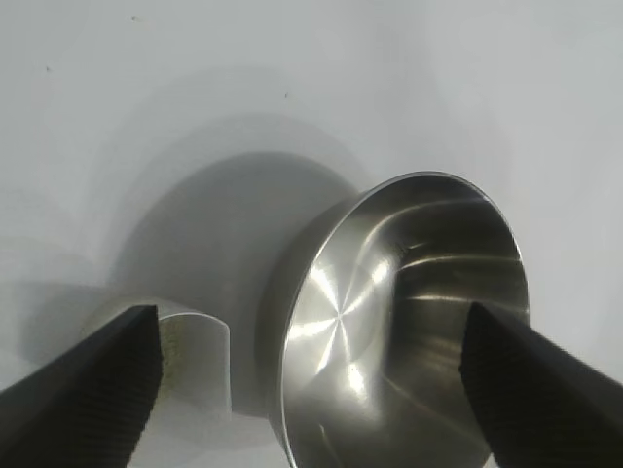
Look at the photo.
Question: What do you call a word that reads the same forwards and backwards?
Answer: A palindrome

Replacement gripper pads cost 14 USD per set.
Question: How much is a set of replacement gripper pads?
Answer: 14 USD

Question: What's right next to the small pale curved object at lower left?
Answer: The bowl, to its right

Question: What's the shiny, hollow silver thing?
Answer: A metal bowl

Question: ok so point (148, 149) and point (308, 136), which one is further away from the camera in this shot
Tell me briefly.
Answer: Looks like point (308, 136).

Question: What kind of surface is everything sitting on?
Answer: It's a plain, smooth white surface.

